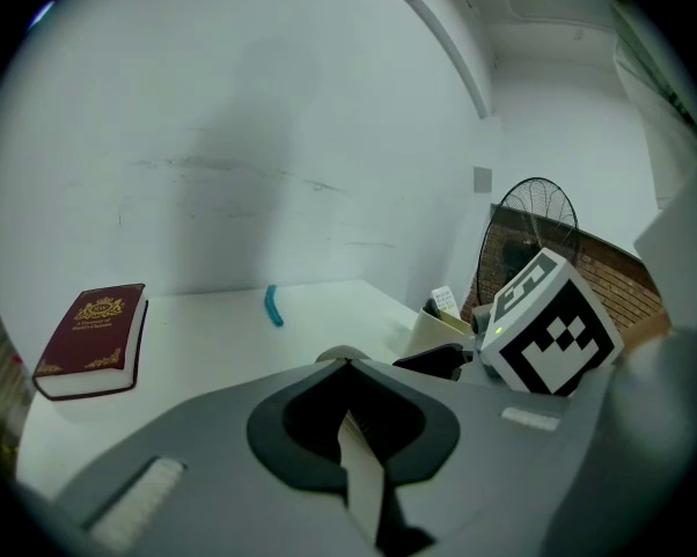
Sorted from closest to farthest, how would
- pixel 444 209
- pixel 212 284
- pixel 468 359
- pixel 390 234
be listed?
pixel 468 359
pixel 212 284
pixel 390 234
pixel 444 209

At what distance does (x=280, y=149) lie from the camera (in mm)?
319

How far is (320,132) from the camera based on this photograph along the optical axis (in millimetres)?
352

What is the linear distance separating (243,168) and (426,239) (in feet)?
2.800

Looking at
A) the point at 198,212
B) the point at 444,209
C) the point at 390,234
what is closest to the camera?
the point at 198,212

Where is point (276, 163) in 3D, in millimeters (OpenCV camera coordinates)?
(-158, -253, 327)

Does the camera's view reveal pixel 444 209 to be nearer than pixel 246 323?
No

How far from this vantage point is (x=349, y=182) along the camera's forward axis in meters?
0.462

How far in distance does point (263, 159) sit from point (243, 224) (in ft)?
0.480

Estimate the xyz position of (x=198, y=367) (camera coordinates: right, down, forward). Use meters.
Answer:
(-0.201, 0.120, 0.175)

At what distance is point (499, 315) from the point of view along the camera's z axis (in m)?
0.088

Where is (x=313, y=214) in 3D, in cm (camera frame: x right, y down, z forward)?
(-9.1, -16.6, 43.3)

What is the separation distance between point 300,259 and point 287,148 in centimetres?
27.5

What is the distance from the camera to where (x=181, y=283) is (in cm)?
28.3

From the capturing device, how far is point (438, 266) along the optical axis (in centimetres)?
111.4

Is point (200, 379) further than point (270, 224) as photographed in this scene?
No

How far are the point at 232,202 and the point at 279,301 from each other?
9.45 inches

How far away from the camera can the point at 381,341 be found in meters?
0.335

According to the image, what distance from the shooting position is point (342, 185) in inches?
17.80

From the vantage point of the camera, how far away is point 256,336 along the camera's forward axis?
0.265 metres

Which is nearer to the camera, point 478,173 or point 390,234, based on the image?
point 390,234

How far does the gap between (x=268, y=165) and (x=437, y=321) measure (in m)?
0.444

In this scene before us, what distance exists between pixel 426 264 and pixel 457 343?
897 millimetres
